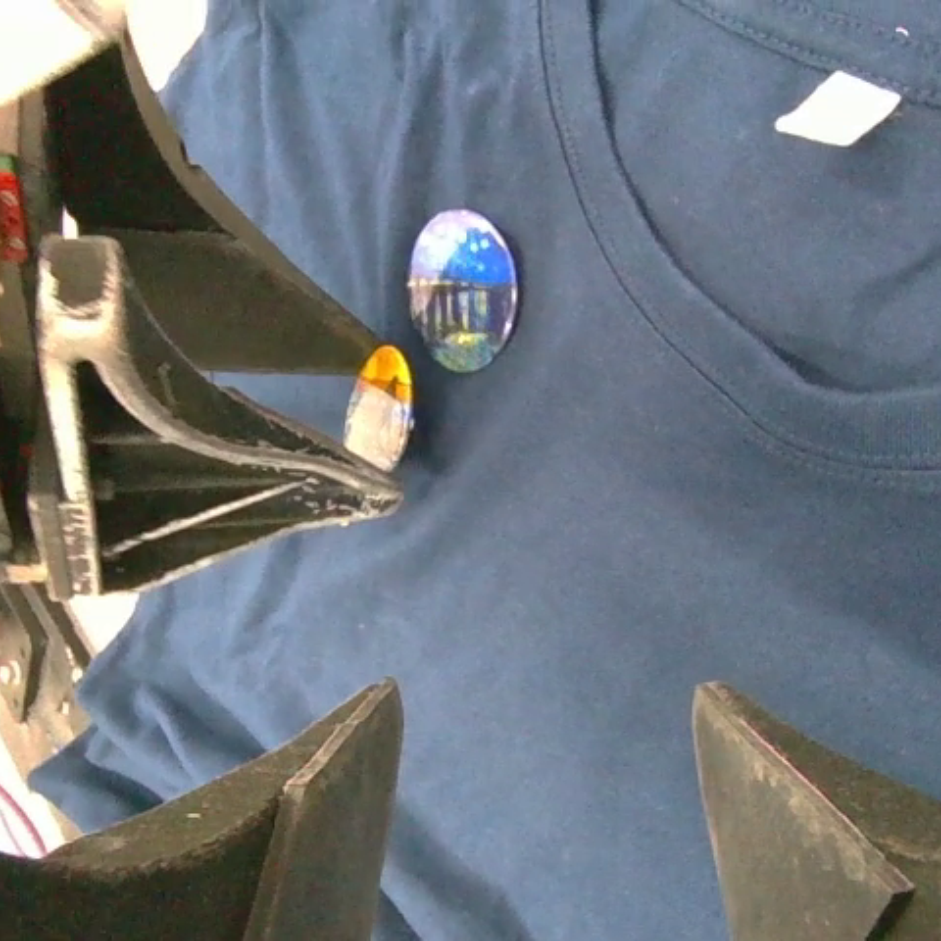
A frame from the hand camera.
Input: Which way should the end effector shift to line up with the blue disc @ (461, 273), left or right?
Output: left
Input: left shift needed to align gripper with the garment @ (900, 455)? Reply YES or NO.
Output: NO.
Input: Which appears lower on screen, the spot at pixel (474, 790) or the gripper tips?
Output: The spot at pixel (474, 790).
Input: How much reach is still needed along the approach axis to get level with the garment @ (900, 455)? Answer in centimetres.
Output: 4.0
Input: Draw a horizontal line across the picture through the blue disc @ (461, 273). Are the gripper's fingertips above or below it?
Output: Below.
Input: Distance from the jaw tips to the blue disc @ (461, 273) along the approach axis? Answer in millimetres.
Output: 131
